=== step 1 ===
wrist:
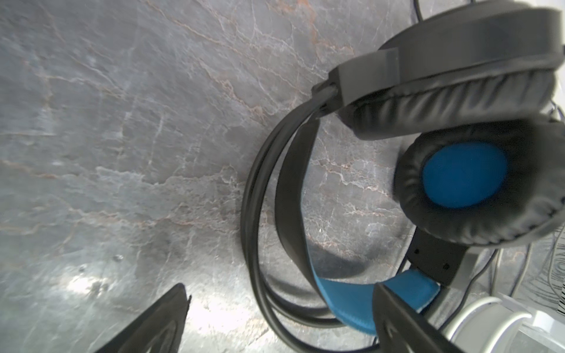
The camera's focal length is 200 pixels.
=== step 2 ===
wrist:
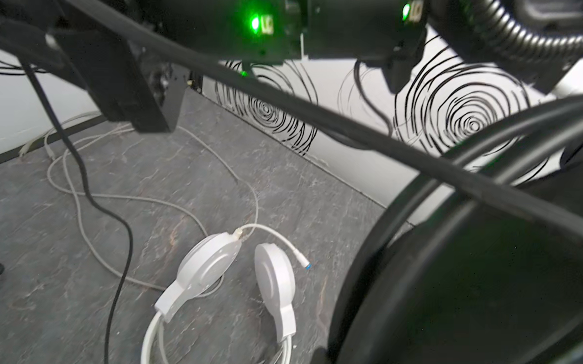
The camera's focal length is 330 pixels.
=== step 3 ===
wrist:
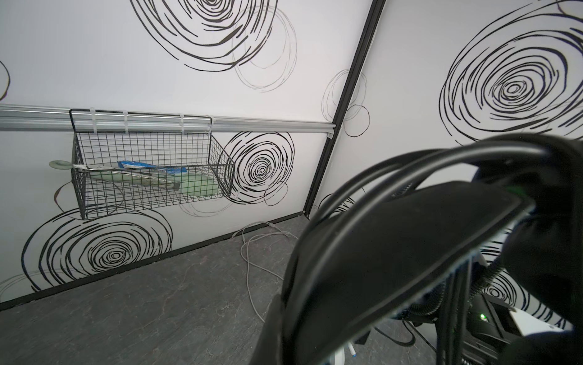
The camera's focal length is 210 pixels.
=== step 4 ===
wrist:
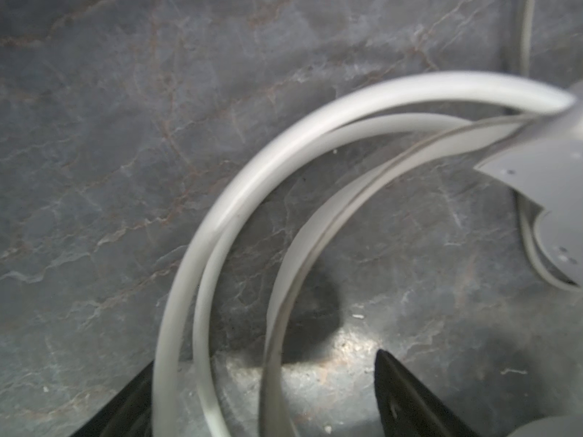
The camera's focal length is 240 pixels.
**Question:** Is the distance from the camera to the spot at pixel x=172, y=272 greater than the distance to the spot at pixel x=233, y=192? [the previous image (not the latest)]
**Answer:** No

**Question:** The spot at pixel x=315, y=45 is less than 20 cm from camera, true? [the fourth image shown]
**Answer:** Yes

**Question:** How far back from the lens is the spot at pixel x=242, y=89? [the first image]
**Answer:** Its depth is about 12.7 cm.

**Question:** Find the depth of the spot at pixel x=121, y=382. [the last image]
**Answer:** Estimated at 9.8 cm.

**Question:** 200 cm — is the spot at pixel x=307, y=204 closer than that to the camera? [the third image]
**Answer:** Yes

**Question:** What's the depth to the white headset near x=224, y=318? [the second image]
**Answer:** About 50.2 cm.

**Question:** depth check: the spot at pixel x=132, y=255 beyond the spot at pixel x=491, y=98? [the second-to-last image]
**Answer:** Yes

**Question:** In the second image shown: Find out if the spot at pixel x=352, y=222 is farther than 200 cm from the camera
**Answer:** No

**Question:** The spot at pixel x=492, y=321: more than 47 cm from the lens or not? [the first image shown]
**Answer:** No

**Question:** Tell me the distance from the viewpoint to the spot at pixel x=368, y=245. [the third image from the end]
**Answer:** Looks like 8.8 cm.

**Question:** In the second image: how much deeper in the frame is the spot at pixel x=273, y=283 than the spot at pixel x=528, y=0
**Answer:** 36.9 cm.

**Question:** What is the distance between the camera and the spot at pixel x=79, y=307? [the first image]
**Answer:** That's 9.8 cm.

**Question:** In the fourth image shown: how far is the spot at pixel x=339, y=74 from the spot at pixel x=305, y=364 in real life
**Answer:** 12.2 cm

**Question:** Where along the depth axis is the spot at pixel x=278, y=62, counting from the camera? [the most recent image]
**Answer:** That's 10.4 cm.

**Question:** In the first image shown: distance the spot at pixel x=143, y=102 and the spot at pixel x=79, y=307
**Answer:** That's roughly 10.2 cm.

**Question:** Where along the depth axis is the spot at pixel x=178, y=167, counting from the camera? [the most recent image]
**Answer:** The depth is 9.8 cm.

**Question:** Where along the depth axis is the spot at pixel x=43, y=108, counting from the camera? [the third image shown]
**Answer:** Around 36.8 cm.

